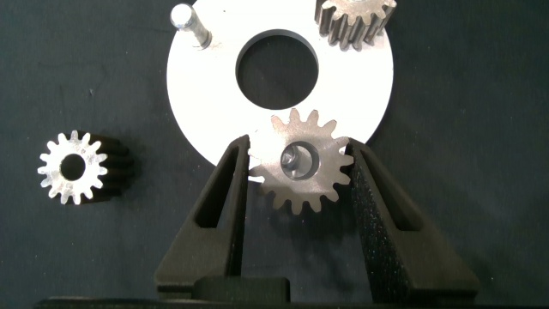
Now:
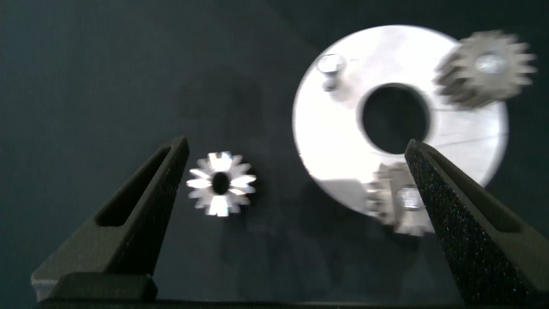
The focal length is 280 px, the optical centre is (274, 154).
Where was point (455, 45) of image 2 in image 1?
out of view
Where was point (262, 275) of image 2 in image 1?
[146, 267]
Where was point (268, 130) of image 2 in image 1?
[140, 102]
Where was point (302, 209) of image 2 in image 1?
[183, 186]
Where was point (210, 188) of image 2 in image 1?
[61, 174]
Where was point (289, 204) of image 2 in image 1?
[169, 183]
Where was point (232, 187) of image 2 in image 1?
[86, 170]
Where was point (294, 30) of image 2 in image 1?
out of view
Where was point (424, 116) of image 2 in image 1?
[311, 64]
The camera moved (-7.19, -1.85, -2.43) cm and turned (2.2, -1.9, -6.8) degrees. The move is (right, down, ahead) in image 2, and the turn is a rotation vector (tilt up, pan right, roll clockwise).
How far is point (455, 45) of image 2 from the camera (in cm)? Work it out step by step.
Same point in image 1: out of view, so can't triangulate
Depth ≈ 19.3 cm
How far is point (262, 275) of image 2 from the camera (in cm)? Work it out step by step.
Same point in image 1: (146, 267)
Lens distortion: small
Corrected for the turn = (146, 267) rotated by (-2.2, 1.9, 6.8) degrees = (142, 262)
Parallax in x = 142 − 262 = -120 px
Pixels from centre = 142 − 274 = -132 px
Depth = (focal length × move right − pixels from centre × move ahead) / parallax = (280 × (-7.19) − (-132) × (-2.43)) / (-120) = (-2013.2 − 320.76) / (-120) = -2333.96 / (-120) = 19.4 cm
